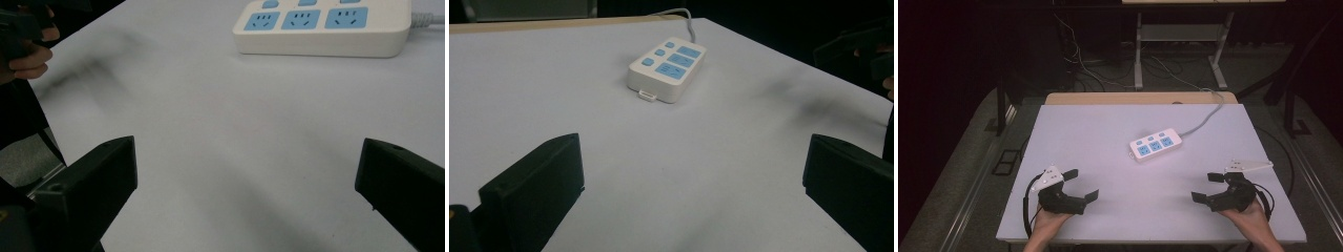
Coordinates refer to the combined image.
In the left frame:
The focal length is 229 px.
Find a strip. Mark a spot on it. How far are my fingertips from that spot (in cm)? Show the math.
Where the fingertips would meet: at (240, 139), depth ≈ 11.2 cm
Strip: at (322, 28), depth ≈ 21.7 cm
Ahead = object depth - fingertip depth = 21.7 - 11.2 = 10.5 cm
Right of the fingertips ≈ 8.7 cm
Down from the fingertips ≈ -9.9 cm
Distance = sqrt(ahead^2 + right^2 + down^2) = sqrt(10.5^2 + 8.7^2 + (-9.9)^2) = 16.9 cm
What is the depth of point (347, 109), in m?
0.194
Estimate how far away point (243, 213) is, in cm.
17.2
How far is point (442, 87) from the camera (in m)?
0.180
